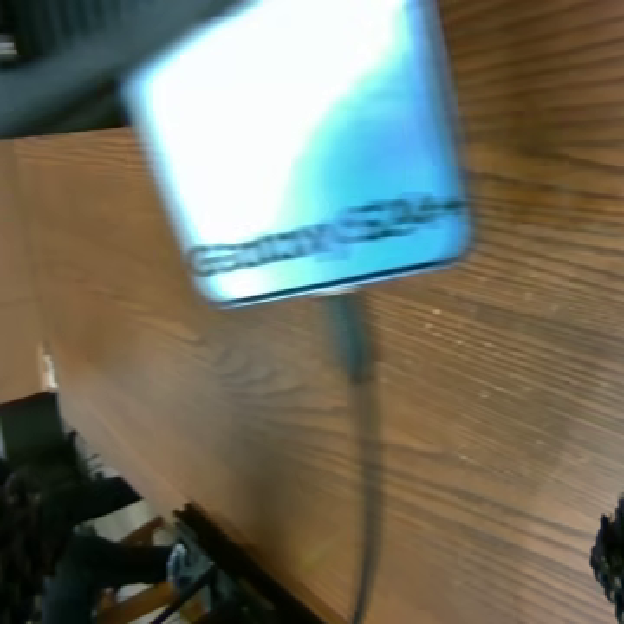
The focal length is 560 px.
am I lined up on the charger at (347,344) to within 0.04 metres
No.
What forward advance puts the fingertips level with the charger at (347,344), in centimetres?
23.6
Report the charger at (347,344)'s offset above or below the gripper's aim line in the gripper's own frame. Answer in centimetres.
down: 9.3
